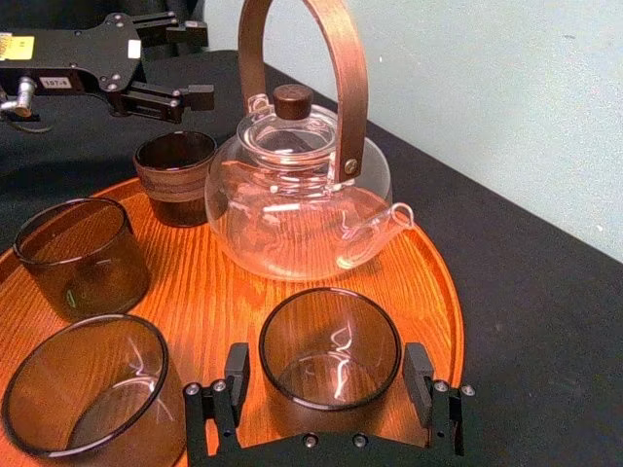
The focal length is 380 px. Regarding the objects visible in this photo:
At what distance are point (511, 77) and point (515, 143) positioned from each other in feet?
0.190

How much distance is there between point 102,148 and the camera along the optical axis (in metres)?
0.450

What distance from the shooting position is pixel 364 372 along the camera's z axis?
0.741 ft

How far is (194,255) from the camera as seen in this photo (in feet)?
1.001

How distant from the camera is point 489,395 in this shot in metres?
0.220

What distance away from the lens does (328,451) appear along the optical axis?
4.86 inches

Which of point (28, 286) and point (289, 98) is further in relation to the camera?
point (28, 286)

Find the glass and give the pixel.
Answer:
[330, 353]

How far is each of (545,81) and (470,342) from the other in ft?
0.735

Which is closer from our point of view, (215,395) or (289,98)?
(215,395)

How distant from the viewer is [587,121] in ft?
0.965

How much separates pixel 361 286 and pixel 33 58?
0.282 metres

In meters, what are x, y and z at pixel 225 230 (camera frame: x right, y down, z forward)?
(-0.062, -0.007, 0.267)

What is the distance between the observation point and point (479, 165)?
39.2cm

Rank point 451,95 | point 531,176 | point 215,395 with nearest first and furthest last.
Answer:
point 215,395 → point 531,176 → point 451,95

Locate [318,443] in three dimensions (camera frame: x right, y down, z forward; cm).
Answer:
(0.2, 6.6, 12.4)

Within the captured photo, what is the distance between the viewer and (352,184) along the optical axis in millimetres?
242

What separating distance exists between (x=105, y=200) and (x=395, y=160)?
29.4 centimetres
